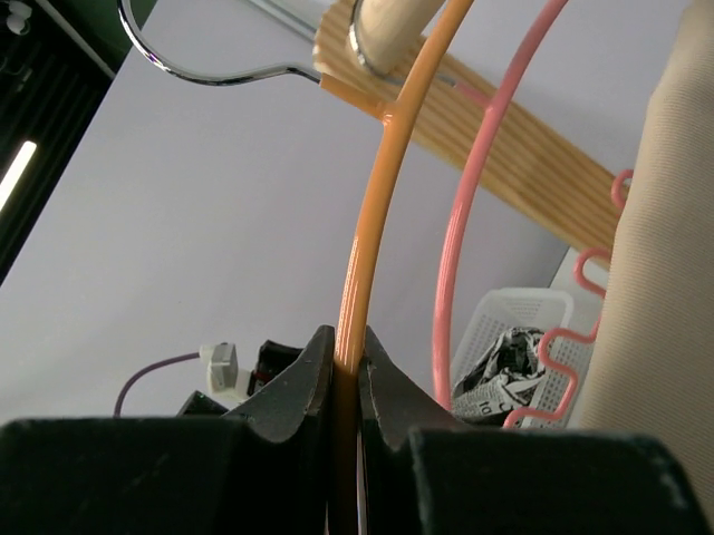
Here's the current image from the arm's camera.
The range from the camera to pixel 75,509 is 30 millimetres.
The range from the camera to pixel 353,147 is 870 millimetres.
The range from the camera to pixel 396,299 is 924 millimetres.
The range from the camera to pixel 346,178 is 874 millimetres.
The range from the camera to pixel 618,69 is 548 millimetres.
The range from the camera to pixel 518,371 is 625 millimetres.
